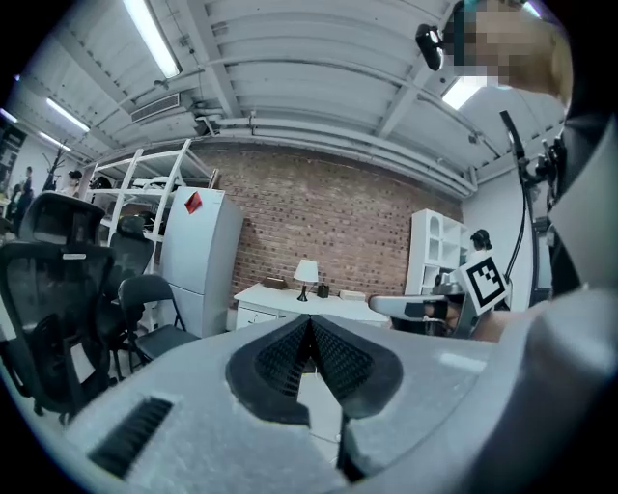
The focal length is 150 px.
Question: Could you work out the distance between the point at 333,199 and the point at 336,203 in m?
Answer: 0.06

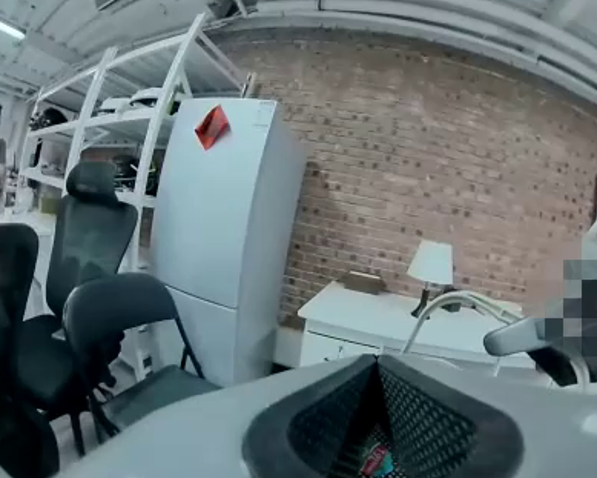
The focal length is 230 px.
Question: Could you work out the distance between the point at 370,112 and the point at 234,365 in m?
Answer: 1.63

